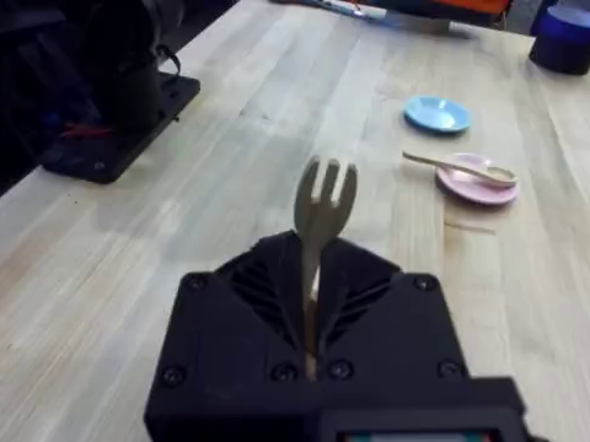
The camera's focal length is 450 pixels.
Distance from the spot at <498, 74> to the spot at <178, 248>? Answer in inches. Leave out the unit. 21.7
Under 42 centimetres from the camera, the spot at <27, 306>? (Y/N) Y
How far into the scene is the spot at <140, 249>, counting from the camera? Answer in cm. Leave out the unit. 34.1
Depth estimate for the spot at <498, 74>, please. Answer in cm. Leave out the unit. 65.4
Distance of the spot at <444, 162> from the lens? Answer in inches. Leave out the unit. 17.1
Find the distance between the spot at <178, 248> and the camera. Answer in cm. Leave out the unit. 34.5
